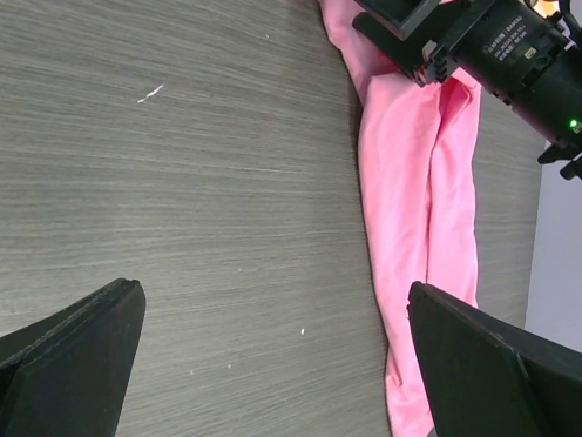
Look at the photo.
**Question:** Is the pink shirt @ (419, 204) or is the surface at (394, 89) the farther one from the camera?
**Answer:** the pink shirt @ (419, 204)

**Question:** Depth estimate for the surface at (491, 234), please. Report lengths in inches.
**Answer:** about 26 in

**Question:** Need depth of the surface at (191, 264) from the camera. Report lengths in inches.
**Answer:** about 13 in

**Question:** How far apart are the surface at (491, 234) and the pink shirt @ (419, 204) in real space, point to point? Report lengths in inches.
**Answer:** about 8 in

